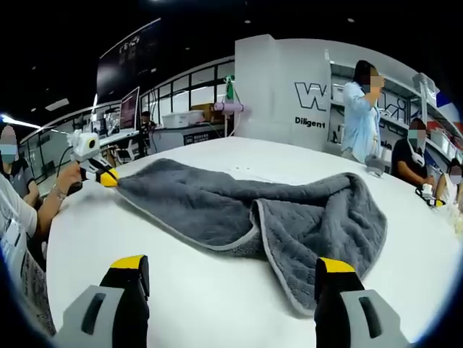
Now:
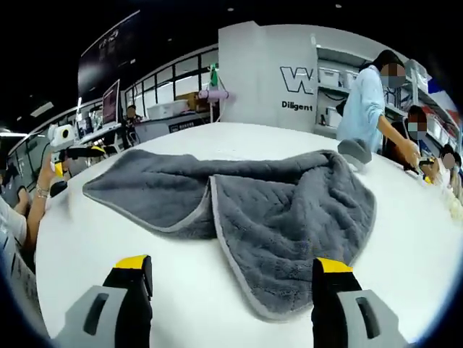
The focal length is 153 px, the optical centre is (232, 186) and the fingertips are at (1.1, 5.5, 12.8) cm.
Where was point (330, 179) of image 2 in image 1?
[350, 201]
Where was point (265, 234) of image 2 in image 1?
[301, 249]
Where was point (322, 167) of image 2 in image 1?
[345, 190]
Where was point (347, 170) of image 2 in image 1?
[366, 193]
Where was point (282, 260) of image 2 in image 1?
[312, 270]
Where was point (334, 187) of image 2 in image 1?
[353, 209]
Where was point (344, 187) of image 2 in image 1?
[361, 209]
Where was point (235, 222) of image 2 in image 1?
[279, 236]
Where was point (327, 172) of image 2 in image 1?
[349, 194]
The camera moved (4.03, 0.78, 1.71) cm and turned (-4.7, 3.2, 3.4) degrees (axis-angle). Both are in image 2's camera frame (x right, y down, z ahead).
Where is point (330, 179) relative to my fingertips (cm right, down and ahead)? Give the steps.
In image 1: (350, 201)
Lens distortion: too large to triangulate
Depth by eye ≈ 23.9 cm
Right of the camera ≈ 17.9 cm
Down from the camera ≈ -1.3 cm
Offset = (right, down, depth) - fingertips = (17.9, -1.3, 23.9) - (1.1, 5.5, 12.8) = (16.8, -6.8, 11.1) cm
Between the fingers? no
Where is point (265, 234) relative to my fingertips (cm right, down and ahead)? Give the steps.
In image 1: (301, 249)
Lens distortion: too large to triangulate
Depth by eye ≈ 17.0 cm
Right of the camera ≈ 3.9 cm
Down from the camera ≈ 5.6 cm
Offset = (right, down, depth) - fingertips = (3.9, 5.6, 17.0) - (1.1, 5.5, 12.8) = (2.8, 0.1, 4.2) cm
Between the fingers? no
